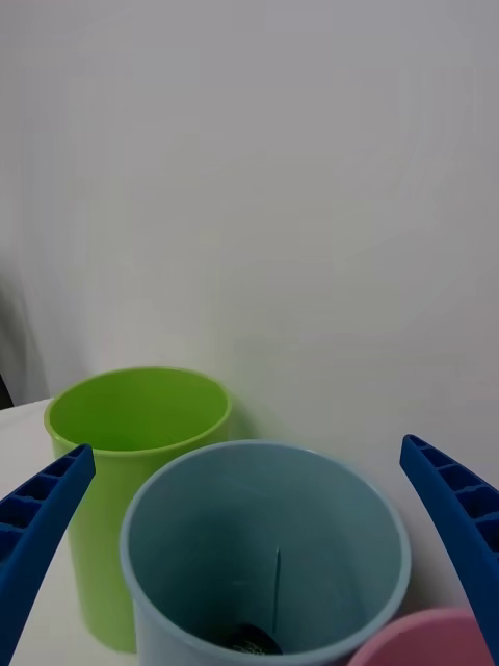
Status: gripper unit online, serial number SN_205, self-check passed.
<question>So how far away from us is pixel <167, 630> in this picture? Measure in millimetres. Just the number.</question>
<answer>179</answer>
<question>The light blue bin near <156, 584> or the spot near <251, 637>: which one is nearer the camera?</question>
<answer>light blue bin</answer>
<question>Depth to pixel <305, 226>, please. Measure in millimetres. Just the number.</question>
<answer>312</answer>
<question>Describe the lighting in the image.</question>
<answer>Dim and soft</answer>
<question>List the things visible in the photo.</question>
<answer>A green cup-shaped bin, a light blue bin with a small dark object inside, part of a pink bin, a white wall and two blue gripper fingers are in view.</answer>
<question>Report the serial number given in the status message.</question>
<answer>SN_205</answer>
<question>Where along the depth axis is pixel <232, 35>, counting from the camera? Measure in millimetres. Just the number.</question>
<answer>341</answer>
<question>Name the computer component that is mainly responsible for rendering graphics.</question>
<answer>The GPU (graphics processing unit)</answer>
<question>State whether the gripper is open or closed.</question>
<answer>The gripper is open, with its two blue fingers spread wide apart.</answer>
